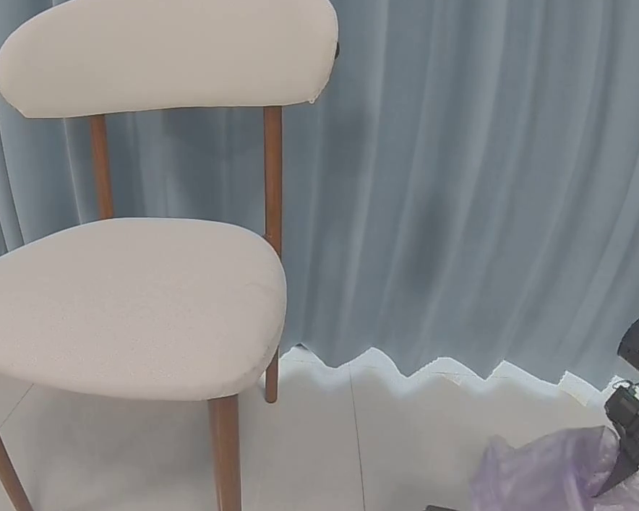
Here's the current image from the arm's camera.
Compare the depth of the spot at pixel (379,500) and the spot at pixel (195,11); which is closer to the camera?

The spot at pixel (195,11).

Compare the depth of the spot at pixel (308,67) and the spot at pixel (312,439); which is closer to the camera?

The spot at pixel (308,67).

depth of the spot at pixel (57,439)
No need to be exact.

576 mm.

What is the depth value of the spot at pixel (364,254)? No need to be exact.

781 mm.

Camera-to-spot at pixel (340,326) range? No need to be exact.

829 mm.

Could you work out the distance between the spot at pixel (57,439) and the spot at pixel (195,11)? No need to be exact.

794 mm.

